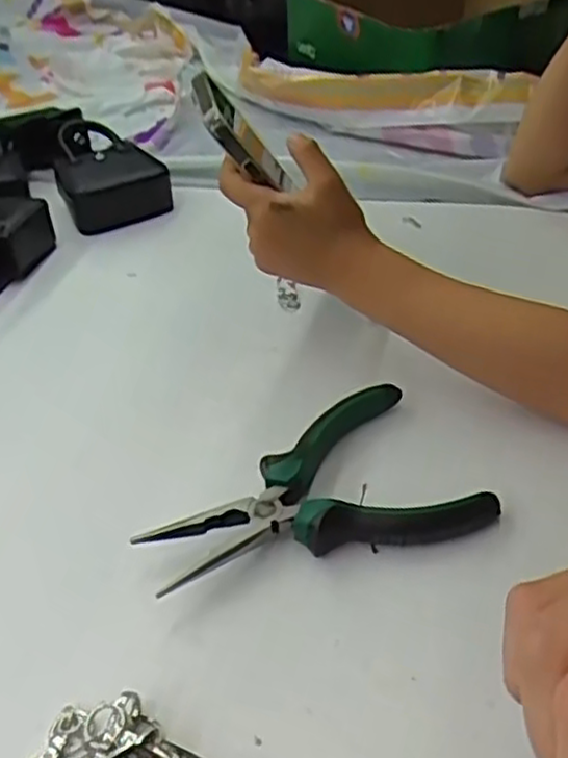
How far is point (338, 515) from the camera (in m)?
0.34
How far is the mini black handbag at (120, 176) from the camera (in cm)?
59.7
